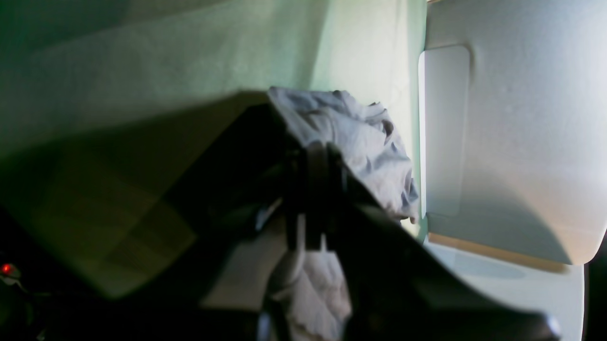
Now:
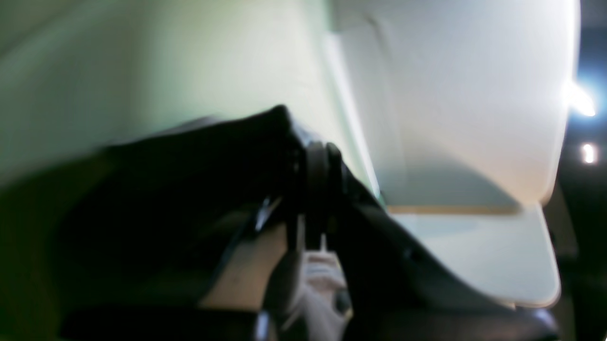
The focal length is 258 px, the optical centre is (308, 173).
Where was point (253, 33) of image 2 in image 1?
[379, 33]
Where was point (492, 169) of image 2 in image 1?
[552, 215]
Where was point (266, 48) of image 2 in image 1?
[384, 48]
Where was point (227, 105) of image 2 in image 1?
[352, 84]
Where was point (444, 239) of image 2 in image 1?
[482, 276]
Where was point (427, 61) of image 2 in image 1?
[514, 95]
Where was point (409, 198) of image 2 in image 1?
[454, 227]
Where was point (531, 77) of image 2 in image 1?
out of view
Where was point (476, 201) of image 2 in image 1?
[525, 245]
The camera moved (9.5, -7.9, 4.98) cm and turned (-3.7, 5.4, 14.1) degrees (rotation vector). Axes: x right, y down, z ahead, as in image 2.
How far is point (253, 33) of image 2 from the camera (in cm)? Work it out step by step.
In image 1: (379, 33)
Lens distortion: small
With the camera's turn undone = (379, 33) rotated by (3.7, -5.4, -14.1) degrees = (317, 2)
Disparity in x = 317 − 253 = 64 px
Pixels from centre = 317 − 308 = 9 px
Depth = (focal length × move right − pixels from centre × move ahead) ÷ disparity = (258 × 9.5 − 9 × 4.98) ÷ 64 = (2451 − 44.82) ÷ 64 = 2406.18 ÷ 64 = 37.6 cm
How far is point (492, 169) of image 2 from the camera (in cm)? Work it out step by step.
In image 1: (552, 215)
Lens distortion: small
With the camera's turn undone = (552, 215) rotated by (3.7, -5.4, -14.1) degrees = (510, 143)
Disparity in y = 143 − 169 = -26 px
Pixels from centre = 143 − 173 = -30 px
Depth = (focal length × move down − pixels from centre × move ahead) ÷ disparity = (258 × (-7.9) − (-30) × 4.98) ÷ (-26) = (-2038.2 − (-149.4)) ÷ (-26) = -1888.8 ÷ (-26) = 72.6 cm
